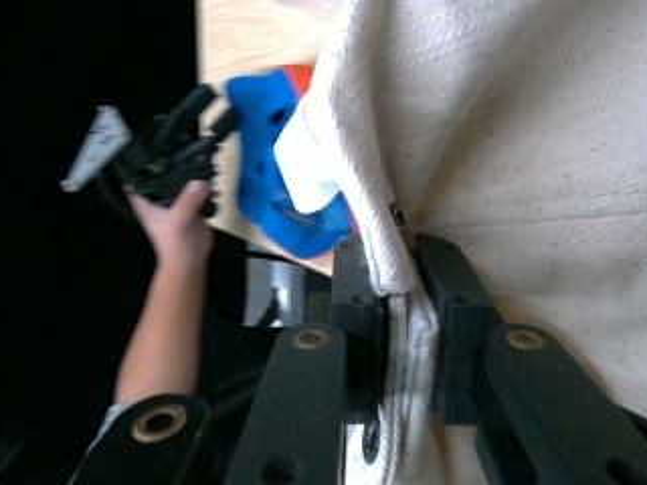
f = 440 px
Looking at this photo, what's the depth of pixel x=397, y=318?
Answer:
7.9 cm.
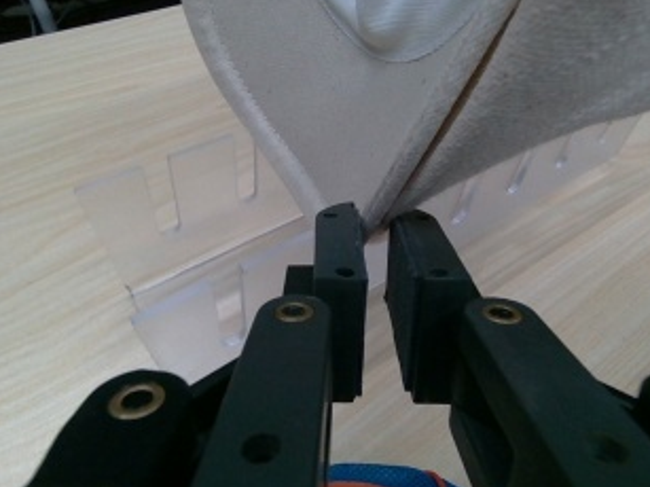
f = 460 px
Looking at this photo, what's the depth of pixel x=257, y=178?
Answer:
21.7 cm.
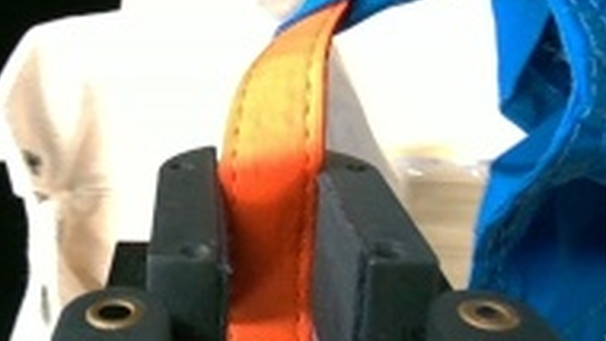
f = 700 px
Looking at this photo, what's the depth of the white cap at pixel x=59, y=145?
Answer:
23.9 cm.
